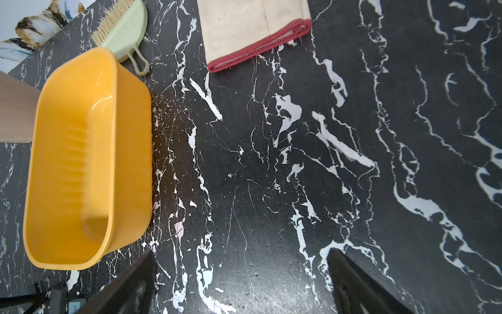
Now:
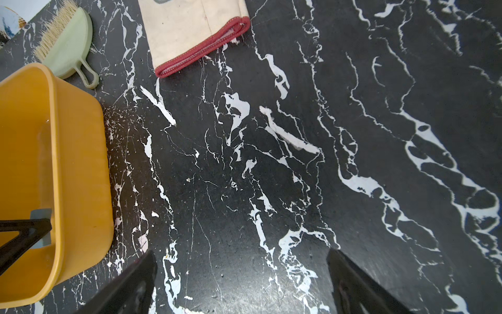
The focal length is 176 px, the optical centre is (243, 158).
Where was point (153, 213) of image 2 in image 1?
[191, 203]
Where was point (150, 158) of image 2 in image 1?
[193, 149]
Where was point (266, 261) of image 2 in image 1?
[304, 267]
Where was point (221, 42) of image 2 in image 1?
[278, 43]
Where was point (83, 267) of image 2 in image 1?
[123, 243]
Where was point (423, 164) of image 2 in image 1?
[496, 194]
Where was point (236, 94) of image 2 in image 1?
[288, 96]
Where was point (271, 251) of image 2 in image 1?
[310, 259]
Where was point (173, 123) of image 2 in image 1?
[220, 118]
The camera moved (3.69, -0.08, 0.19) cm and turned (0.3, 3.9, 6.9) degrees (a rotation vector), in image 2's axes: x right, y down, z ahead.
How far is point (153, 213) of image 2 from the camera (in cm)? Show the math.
Same point in image 1: (191, 203)
Lens distortion: small
Corrected for the turn = (191, 203) rotated by (-0.3, -3.9, -6.9) degrees = (184, 212)
Shift in x = 184 - 153 = 31 px
Pixels from centre = 184 - 243 = -59 px
Depth = (focal length · move right - pixels from centre · move ahead) / shift = (176 · 3.69 - (-59) · 0.19) / 31 = (649.44 - (-11.21)) / 31 = 660.65 / 31 = 21.3 cm
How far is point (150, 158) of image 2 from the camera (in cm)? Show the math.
Same point in image 1: (193, 149)
Lens distortion: small
Corrected for the turn = (193, 149) rotated by (-0.3, -3.9, -6.9) degrees = (179, 157)
Shift in x = 179 - 150 = 29 px
Pixels from centre = 179 - 243 = -64 px
Depth = (focal length · move right - pixels from centre · move ahead) / shift = (176 · 3.69 - (-64) · 0.19) / 29 = (649.44 - (-12.16)) / 29 = 661.6 / 29 = 22.8 cm
